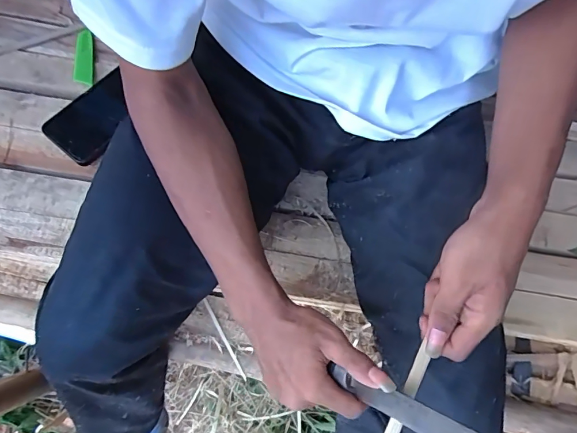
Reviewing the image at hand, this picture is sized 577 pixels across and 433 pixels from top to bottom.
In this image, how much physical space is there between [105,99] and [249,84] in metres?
0.222

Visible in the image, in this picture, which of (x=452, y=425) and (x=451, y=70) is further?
(x=451, y=70)

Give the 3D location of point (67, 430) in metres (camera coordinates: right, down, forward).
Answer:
(-0.584, 0.565, 1.025)

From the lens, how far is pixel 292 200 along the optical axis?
0.521 metres

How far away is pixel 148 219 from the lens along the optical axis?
377 mm

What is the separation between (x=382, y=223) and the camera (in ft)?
1.392

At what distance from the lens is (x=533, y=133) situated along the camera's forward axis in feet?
1.075

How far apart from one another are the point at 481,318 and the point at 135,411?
0.458m

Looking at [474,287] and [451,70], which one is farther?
[451,70]

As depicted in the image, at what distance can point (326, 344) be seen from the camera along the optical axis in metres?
0.335

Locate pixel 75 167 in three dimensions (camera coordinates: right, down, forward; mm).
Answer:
(-266, -60, 503)

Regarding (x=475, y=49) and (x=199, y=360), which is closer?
(x=475, y=49)

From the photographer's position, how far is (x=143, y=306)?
0.386 metres

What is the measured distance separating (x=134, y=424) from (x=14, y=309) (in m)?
0.235

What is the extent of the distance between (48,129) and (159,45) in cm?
28.1

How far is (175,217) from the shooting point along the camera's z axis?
1.264 feet

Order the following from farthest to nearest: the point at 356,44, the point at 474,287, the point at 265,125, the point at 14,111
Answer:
1. the point at 14,111
2. the point at 265,125
3. the point at 356,44
4. the point at 474,287

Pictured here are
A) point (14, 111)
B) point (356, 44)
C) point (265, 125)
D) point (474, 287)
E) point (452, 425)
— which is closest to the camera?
point (452, 425)

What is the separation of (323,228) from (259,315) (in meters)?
0.177

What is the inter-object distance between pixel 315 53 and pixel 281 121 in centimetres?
7.5

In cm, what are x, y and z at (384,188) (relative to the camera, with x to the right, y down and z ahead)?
(9.8, -2.8, 43.1)

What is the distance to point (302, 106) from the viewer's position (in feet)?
1.417

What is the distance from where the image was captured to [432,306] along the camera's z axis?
33.4 centimetres
